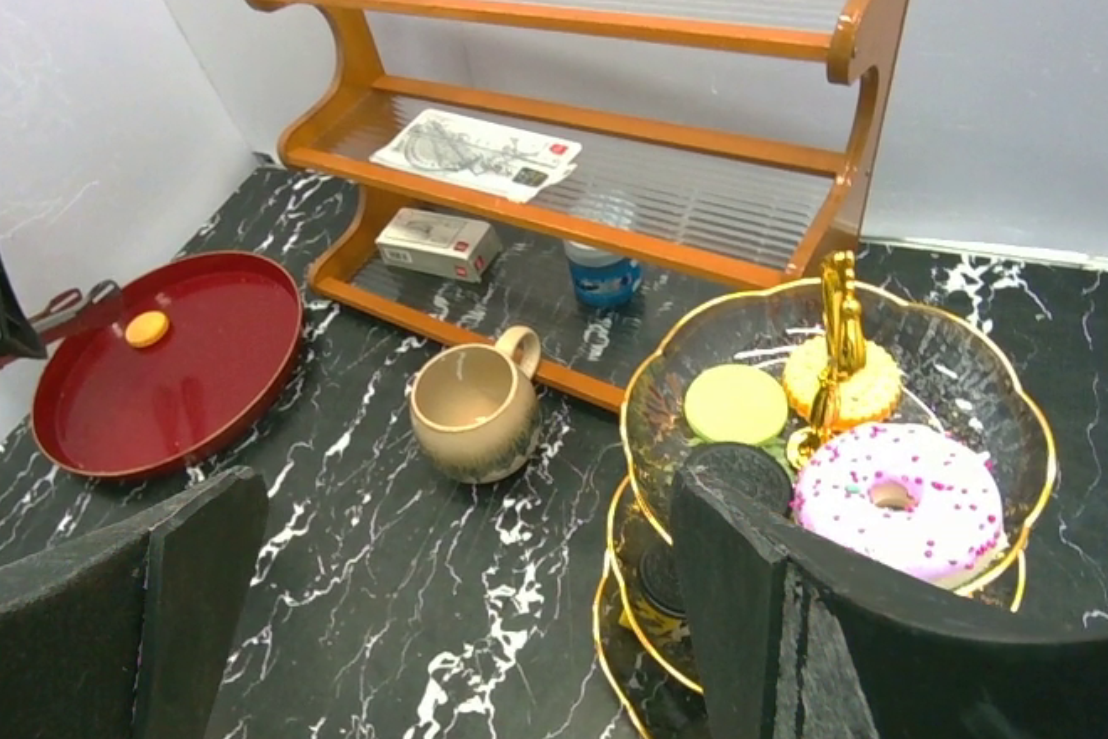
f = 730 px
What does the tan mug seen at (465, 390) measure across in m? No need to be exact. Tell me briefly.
I'd estimate 0.10 metres.
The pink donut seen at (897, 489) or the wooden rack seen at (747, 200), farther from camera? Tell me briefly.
Farther: the wooden rack
